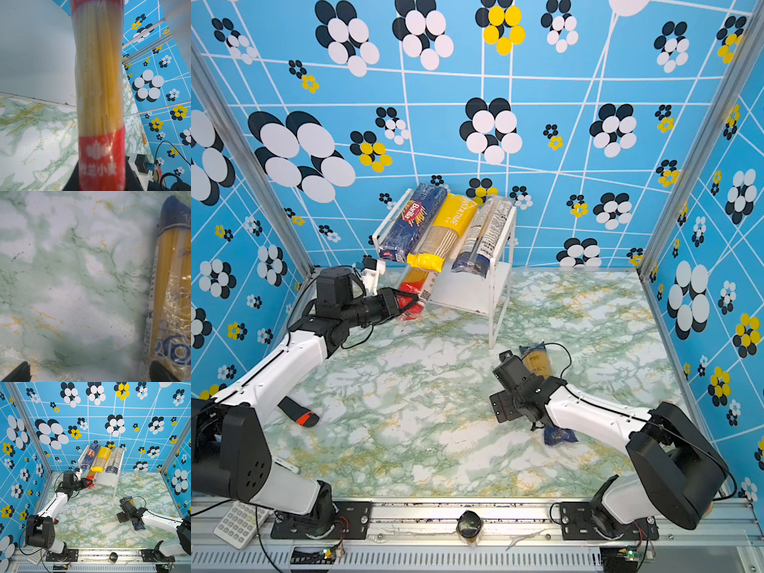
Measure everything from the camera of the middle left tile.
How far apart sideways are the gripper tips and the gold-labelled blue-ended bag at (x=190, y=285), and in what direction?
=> 8.7 cm to the right.
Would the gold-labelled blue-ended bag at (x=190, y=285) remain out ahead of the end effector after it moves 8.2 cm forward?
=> No.
